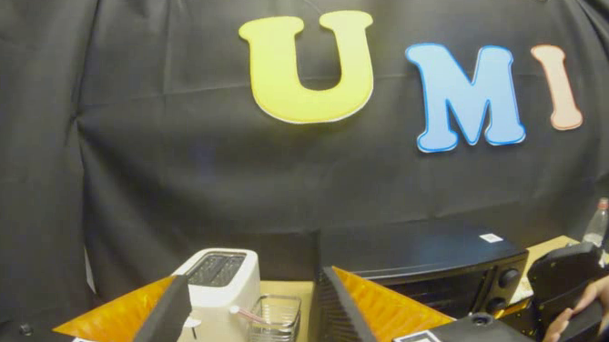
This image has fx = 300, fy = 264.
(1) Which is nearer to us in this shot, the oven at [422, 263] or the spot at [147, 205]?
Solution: the oven at [422, 263]
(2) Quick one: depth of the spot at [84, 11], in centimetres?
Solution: approx. 63.3 cm
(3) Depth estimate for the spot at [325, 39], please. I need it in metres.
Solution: approx. 0.702 m
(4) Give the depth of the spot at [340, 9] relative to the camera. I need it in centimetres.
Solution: approx. 69.9 cm
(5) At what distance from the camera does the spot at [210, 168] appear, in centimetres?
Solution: approx. 71.3 cm
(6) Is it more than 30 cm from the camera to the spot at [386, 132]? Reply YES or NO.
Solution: YES
